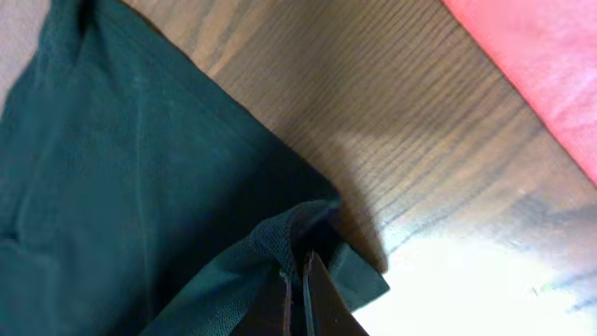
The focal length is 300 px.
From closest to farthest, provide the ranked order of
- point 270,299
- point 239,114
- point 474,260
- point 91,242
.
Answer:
point 270,299 < point 474,260 < point 239,114 < point 91,242

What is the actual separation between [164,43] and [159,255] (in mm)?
158

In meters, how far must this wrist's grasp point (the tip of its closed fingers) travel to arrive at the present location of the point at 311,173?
0.105

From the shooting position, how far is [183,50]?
0.703ft

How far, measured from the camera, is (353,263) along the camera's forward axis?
0.185 m

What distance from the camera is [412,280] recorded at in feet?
0.599

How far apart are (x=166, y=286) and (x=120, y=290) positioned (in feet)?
0.156

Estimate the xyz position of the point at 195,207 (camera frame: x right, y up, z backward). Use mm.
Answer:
(-73, -30, -219)

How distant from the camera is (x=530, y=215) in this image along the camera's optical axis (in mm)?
162

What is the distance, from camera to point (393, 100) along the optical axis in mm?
177

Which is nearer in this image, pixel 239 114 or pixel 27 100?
pixel 239 114

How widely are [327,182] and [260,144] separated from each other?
5.1 centimetres

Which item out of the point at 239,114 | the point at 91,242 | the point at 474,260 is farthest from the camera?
the point at 91,242

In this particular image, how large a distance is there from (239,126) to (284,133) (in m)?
0.033

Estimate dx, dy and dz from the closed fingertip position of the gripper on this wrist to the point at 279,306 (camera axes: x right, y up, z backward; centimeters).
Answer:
(-0.3, 0.4, 2.8)

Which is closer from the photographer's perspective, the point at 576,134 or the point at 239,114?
the point at 576,134

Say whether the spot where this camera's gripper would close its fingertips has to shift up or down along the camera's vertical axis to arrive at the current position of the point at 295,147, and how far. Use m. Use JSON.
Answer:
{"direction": "up", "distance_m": 0.048}

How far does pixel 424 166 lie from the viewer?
175 mm

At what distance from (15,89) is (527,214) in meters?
0.395

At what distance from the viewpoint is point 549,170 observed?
0.517ft

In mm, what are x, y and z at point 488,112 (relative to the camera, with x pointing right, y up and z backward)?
(105, 29, -163)

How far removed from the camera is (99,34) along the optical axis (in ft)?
0.757

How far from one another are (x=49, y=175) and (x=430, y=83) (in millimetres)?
302

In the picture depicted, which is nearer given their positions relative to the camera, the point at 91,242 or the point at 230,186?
the point at 230,186

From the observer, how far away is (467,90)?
165mm

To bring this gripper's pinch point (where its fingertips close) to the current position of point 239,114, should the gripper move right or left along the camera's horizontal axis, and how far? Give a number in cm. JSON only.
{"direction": "left", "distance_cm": 3.8}

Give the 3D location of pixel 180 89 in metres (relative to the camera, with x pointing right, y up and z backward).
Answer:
(-0.082, 0.055, -0.216)
